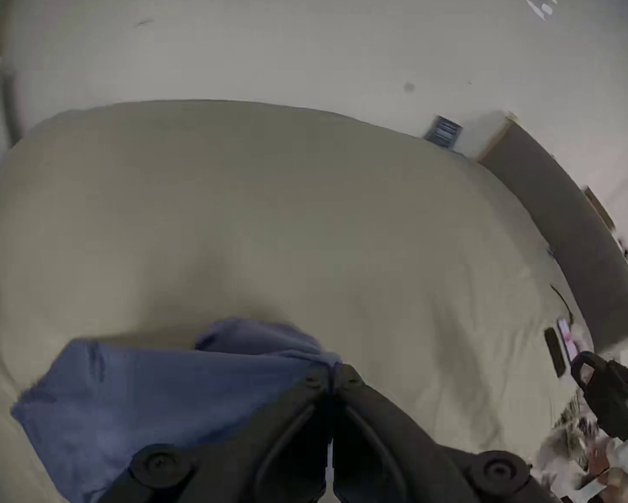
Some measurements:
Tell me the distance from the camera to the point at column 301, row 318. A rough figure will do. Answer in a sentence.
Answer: The distance between the lens and the point at column 301, row 318 is 31 cm.
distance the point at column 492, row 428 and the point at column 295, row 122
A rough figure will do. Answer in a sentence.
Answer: Going straight from the point at column 492, row 428 to the point at column 295, row 122 covers 86 cm.
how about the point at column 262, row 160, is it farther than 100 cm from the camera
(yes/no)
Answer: no
